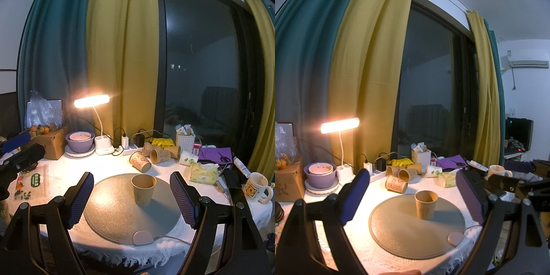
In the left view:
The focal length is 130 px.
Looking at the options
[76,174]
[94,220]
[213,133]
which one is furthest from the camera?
[213,133]

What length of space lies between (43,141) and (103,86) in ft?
1.32

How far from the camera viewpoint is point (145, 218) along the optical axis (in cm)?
32.0

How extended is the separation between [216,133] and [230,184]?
0.64 m

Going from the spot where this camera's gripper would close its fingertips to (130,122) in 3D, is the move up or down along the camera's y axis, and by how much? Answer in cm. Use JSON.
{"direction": "up", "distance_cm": 12.1}

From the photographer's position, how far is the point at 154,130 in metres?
0.74

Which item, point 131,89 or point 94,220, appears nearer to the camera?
point 94,220

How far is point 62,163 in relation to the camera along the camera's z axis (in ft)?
1.80

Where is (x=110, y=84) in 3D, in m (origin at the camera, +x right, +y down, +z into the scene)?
(-0.135, -0.265, 0.604)

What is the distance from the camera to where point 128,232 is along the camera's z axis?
0.896ft

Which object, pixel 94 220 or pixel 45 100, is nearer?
pixel 94 220

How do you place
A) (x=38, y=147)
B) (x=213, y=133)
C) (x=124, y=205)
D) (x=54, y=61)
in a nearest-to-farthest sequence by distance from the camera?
(x=38, y=147), (x=124, y=205), (x=54, y=61), (x=213, y=133)

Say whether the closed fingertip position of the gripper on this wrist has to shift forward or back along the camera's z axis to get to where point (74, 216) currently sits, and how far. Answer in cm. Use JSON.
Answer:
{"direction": "back", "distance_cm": 6.2}

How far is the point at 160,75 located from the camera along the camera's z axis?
68.6cm

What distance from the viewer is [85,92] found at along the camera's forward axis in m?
0.61

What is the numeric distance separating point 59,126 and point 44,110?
5.06 inches

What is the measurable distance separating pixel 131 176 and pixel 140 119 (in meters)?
0.33

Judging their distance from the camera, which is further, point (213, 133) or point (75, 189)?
point (213, 133)

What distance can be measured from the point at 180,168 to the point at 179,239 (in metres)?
0.37

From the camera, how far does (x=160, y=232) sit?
275 mm

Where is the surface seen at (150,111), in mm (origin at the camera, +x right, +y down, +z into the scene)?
(74, -144, 703)

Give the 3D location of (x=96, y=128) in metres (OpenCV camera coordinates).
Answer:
(-0.237, -0.051, 0.719)

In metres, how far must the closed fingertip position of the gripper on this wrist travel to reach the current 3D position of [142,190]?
0.23

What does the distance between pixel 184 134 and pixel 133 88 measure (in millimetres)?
372

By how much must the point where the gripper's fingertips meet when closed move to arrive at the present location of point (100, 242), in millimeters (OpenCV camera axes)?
(-85, 225, 105)

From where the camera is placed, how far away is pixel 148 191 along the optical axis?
0.34 m

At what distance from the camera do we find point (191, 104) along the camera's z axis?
809 mm
